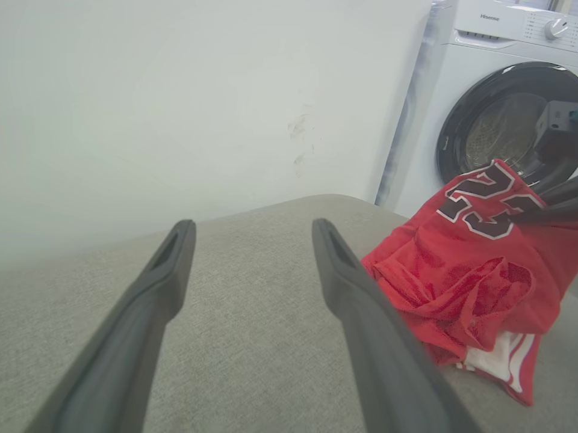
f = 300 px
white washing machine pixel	(507, 79)
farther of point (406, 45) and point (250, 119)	Point (406, 45)
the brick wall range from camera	Not in frame
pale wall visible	Yes
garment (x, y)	(471, 277)
